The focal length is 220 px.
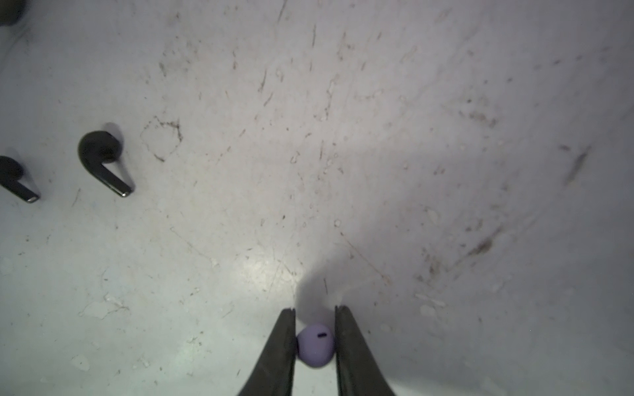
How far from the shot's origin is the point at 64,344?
14.7 cm

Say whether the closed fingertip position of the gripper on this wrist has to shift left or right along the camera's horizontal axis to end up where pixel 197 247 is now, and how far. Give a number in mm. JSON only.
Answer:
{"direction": "left", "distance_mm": 57}

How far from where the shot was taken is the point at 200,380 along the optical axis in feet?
0.40

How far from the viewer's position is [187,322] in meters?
0.12

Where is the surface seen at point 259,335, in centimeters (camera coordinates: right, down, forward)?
(-2.7, 6.6, 10.9)

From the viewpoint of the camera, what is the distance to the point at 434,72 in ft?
0.26

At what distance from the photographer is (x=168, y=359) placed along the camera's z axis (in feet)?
0.41

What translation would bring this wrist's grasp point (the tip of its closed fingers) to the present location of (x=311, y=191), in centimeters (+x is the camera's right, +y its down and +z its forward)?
(0.0, -5.0, 0.0)

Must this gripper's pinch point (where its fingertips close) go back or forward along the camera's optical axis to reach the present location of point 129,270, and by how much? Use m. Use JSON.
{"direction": "forward", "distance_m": 0.031}

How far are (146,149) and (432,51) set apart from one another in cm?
13.4

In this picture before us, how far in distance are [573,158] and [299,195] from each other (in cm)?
9.4

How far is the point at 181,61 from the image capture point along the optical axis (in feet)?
0.34

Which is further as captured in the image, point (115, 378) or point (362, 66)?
point (115, 378)

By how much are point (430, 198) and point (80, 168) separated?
0.599ft

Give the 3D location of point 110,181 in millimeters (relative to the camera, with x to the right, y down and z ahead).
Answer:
(-102, -5, 111)

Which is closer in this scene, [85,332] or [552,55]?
[552,55]

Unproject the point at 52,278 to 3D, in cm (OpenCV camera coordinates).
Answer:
(-16.8, 5.2, 14.3)

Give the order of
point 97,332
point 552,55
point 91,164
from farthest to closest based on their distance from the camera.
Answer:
1. point 97,332
2. point 91,164
3. point 552,55

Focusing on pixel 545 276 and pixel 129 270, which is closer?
pixel 545 276

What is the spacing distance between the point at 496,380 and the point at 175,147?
165 millimetres

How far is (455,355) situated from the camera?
8.8cm

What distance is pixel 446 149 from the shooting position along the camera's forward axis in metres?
0.08

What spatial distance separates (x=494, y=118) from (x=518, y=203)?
1.13 inches

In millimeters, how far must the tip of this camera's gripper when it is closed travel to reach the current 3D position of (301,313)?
9

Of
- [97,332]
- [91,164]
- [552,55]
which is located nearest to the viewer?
[552,55]

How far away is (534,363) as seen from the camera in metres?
0.08

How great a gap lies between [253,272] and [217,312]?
0.102 feet
